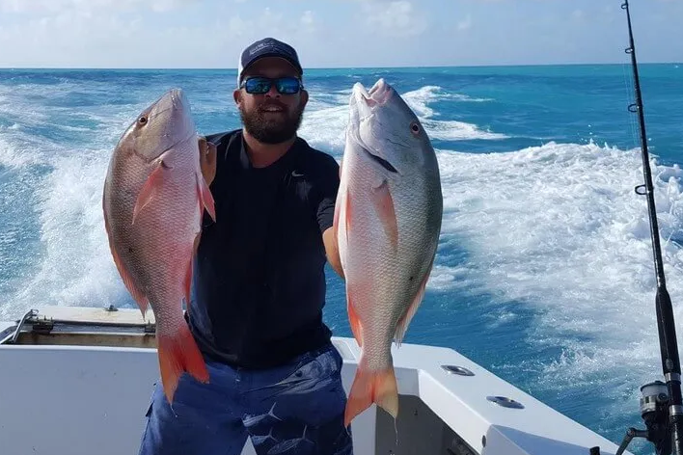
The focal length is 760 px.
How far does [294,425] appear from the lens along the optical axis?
2263 millimetres

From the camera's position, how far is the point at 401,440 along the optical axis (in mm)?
3205

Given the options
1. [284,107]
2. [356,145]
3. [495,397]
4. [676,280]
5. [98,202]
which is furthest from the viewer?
[98,202]

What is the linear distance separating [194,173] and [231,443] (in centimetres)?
97

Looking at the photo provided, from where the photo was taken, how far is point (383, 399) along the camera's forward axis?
191cm

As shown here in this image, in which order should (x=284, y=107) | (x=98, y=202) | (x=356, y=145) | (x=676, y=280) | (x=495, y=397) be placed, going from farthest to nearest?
(x=98, y=202) > (x=676, y=280) > (x=495, y=397) > (x=284, y=107) > (x=356, y=145)

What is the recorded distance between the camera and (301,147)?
2.28 m

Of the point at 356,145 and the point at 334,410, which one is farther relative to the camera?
the point at 334,410

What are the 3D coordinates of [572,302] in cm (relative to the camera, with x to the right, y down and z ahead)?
(239, 77, 788)

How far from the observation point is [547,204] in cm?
1119

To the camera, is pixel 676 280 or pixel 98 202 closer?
pixel 676 280

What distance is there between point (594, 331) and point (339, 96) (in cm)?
1844

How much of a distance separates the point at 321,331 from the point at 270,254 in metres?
0.30

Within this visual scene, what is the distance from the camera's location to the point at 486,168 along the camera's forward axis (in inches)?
573

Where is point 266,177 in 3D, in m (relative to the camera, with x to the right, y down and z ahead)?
(-0.22, -0.15, 2.25)

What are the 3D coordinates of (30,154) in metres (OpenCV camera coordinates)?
(-5.31, -1.24, 13.03)

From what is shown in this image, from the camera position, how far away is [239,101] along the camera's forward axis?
2.23 m

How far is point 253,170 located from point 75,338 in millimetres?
1622

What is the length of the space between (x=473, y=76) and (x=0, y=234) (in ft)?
116

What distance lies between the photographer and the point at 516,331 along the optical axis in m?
7.27

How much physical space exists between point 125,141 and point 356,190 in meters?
0.55

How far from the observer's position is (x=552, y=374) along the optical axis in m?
6.32
